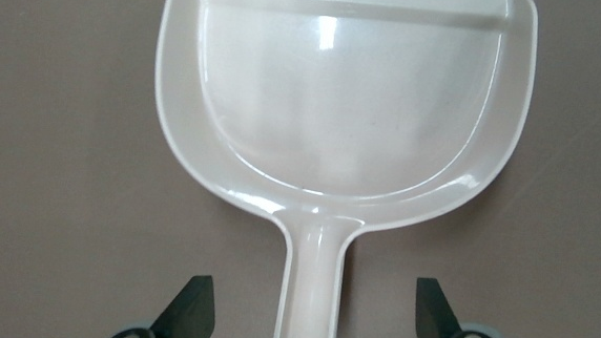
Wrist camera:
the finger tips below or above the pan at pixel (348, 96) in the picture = below
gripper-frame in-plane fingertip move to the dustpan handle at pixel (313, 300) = left 0.1 inches; down 0.8 inches
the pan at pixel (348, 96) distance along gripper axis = 4.7 inches
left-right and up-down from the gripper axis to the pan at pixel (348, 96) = right 0.6 inches; up 3.6 inches
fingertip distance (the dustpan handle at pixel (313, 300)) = 2.1 inches
